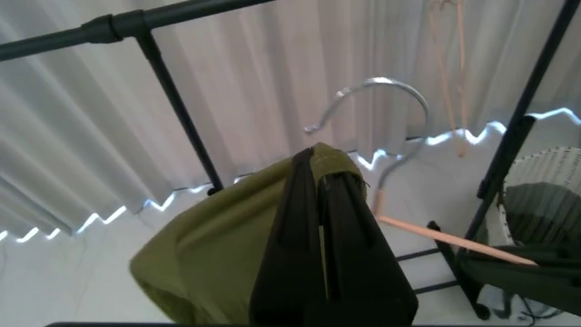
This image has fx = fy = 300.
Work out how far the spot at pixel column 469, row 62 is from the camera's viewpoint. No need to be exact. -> 137 centimeters
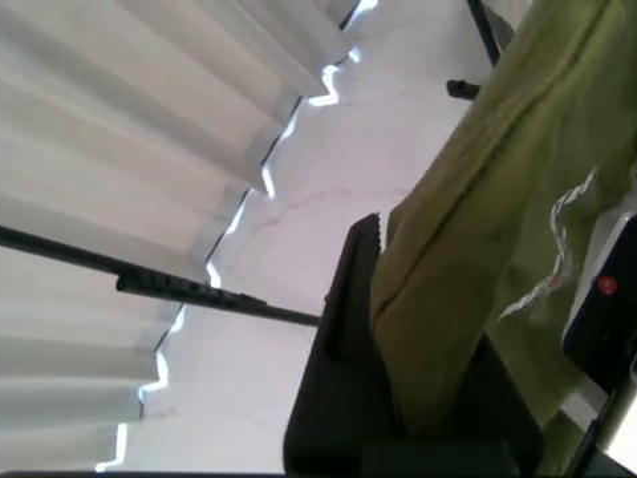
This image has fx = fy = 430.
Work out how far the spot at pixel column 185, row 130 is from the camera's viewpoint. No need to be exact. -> 134 centimeters
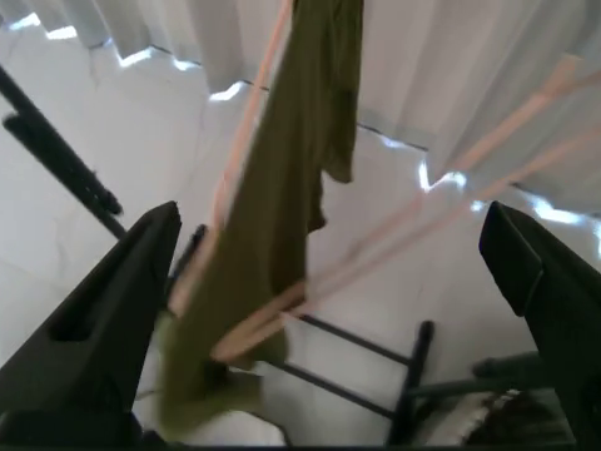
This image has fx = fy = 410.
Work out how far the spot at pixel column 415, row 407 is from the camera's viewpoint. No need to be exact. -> 102 centimeters
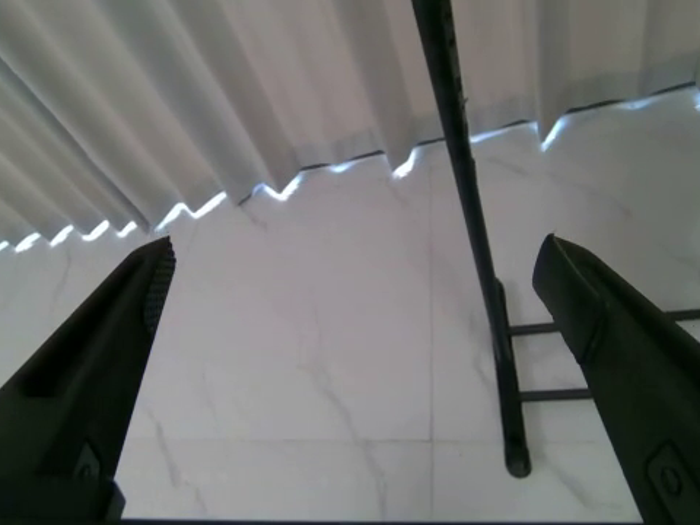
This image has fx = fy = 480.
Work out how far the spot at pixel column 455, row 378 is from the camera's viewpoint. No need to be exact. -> 98 centimeters
